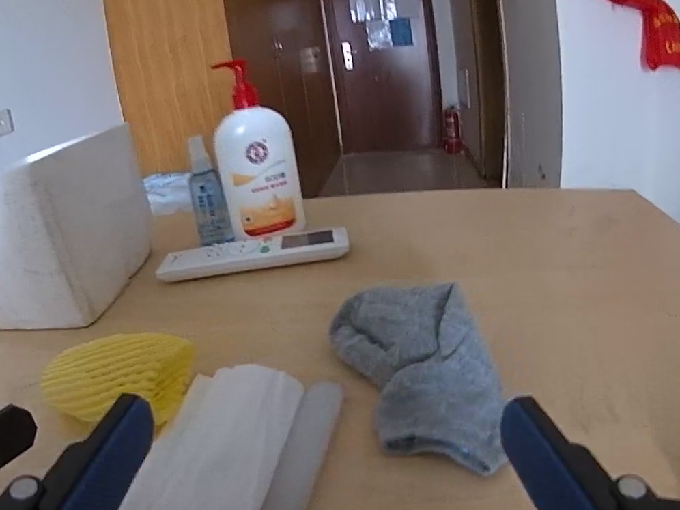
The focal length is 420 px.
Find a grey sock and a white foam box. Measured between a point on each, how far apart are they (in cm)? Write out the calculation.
Grey sock: pixel (414, 341), depth: about 22.2 cm
White foam box: pixel (50, 239), depth: about 29.8 cm
Gap across the image: about 29.0 cm
Depth gap = 29.8 - 22.2 = 7.6 cm
Total distance = sqrt(gap across the image^2 + depth gap^2) = sqrt(29.0^2 + 7.6^2) = 30.0 cm
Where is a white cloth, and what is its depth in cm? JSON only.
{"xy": [197, 492], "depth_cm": 15.7}
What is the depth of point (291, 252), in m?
0.380
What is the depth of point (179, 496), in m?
0.155
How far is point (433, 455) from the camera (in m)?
0.191
